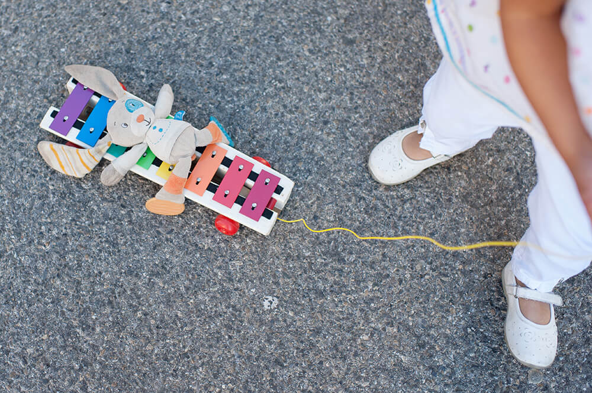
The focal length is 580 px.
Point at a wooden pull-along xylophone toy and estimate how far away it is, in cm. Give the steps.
Pixel: (205, 174)
Edges: (45, 114), (283, 206)
Span in the image = √((283 - 45)² + (206 - 114)²) = 255 px
Actual span ≈ 34.2 cm
Distance from the camera = focal length · actual span / span in the image = 580 · 34.2 / 255 = 77.8 cm
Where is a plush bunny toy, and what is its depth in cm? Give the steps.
Pixel: (135, 136)
Edges: (42, 141), (231, 145)
Span in the image = √((231 - 42)² + (145 - 141)²) = 189 px
Actual span ≈ 24.6 cm
Distance from the camera = focal length · actual span / span in the image = 580 · 24.6 / 189 = 75.5 cm
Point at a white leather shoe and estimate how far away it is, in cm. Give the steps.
Pixel: (525, 330)
Edges: (508, 262), (541, 367)
Span in the image = √((541 - 508)² + (367 - 262)²) = 110 px
Actual span ≈ 14.6 cm
Distance from the camera = focal length · actual span / span in the image = 580 · 14.6 / 110 = 77.0 cm
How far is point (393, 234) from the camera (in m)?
0.833
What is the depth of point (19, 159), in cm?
83.8
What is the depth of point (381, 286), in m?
0.819
